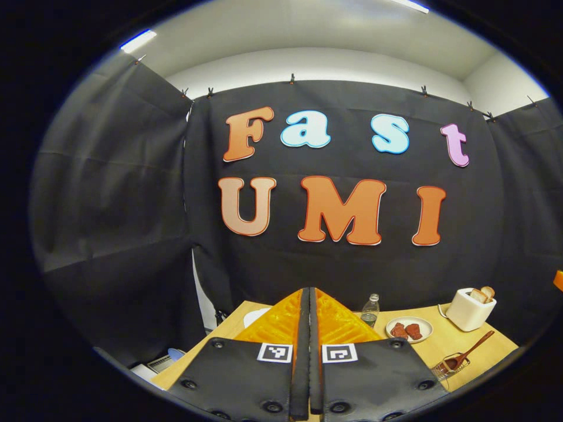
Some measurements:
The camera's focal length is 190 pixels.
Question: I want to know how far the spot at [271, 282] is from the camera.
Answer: Roughly 875mm.

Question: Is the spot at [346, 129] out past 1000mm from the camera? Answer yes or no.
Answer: No.

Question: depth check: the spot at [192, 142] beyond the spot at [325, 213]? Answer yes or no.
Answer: Yes.

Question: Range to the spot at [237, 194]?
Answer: That's 911mm.

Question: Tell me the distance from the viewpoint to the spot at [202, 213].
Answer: Depth: 998mm.

